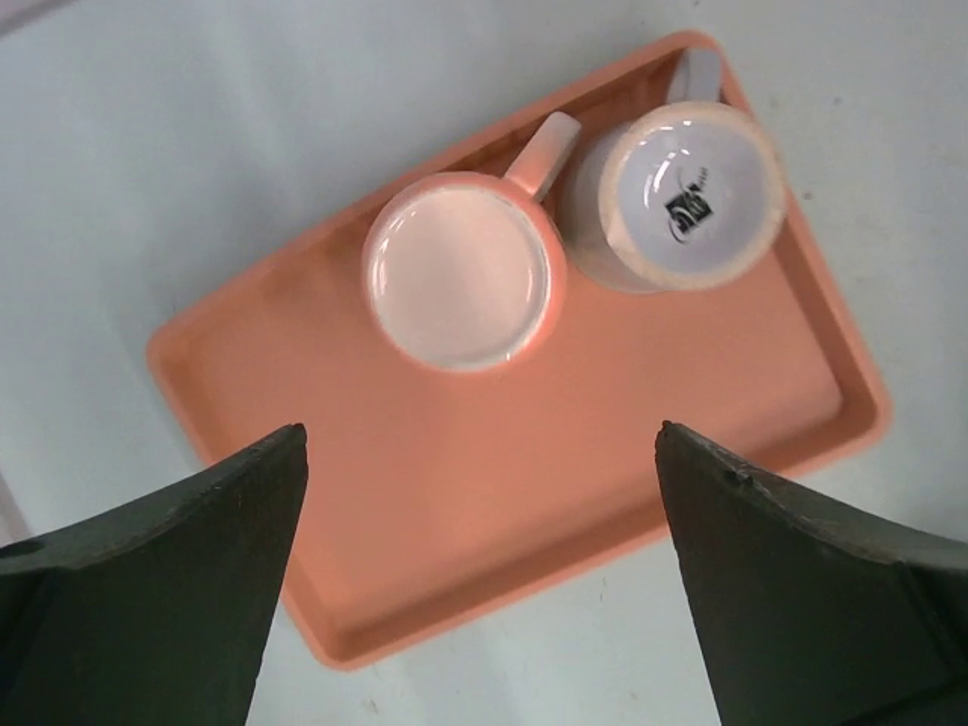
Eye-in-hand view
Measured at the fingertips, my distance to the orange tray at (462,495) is 20 centimeters.
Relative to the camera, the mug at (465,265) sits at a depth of 23 centimeters.
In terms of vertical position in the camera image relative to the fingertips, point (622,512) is further down.
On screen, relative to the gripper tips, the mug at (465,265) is higher.
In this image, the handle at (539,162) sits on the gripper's right.
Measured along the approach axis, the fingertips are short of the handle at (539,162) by 13 centimeters.
